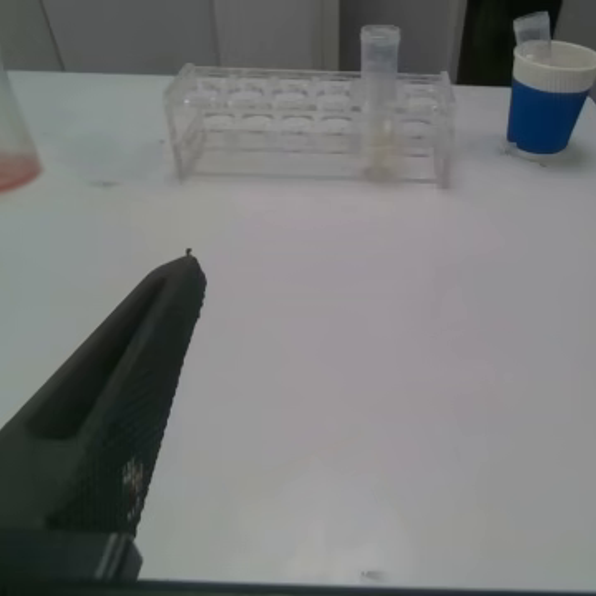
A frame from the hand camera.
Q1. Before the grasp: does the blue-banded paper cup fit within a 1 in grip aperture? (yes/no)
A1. no

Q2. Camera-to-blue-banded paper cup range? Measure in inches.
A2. 18.1 in

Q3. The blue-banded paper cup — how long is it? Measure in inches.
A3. 4.0 in

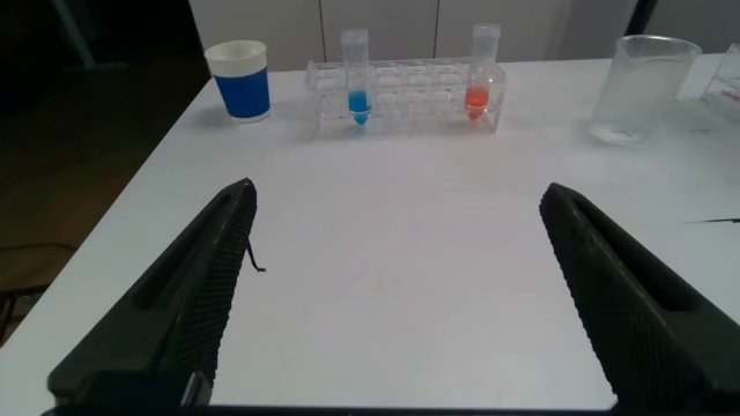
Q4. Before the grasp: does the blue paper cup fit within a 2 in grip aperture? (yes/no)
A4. no

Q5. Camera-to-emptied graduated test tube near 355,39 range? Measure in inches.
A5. 16.8 in

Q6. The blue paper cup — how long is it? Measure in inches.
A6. 4.3 in

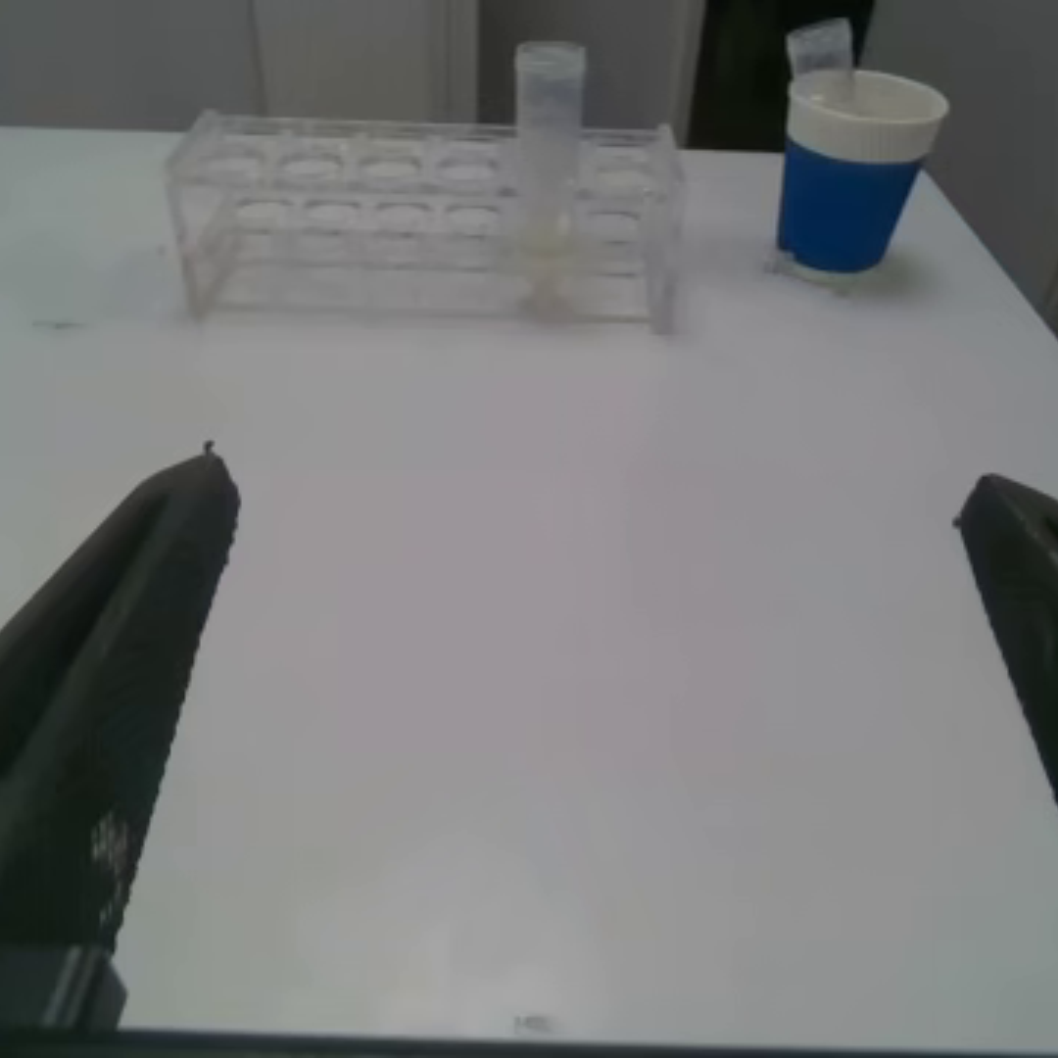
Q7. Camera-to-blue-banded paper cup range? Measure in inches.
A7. 18.0 in

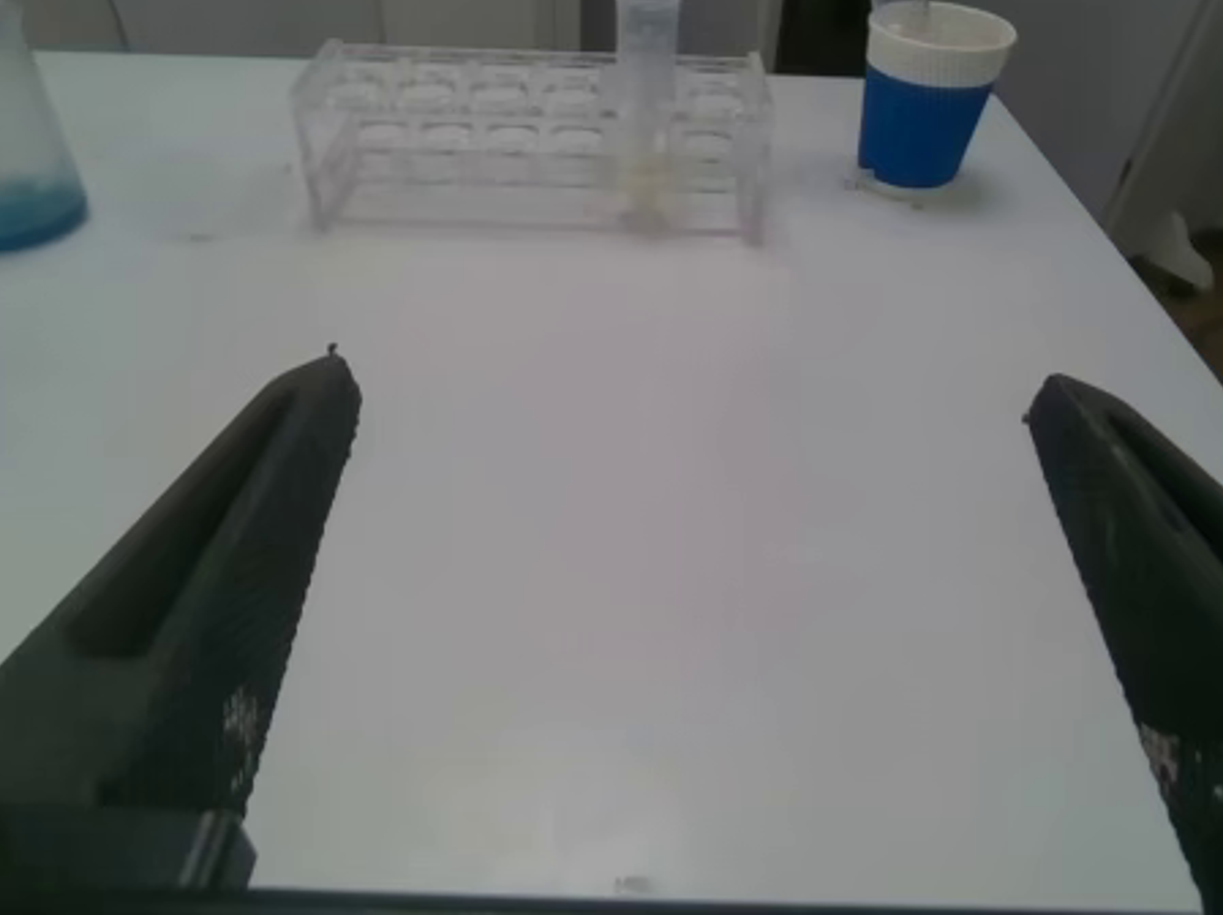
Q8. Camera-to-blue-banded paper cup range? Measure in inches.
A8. 17.8 in

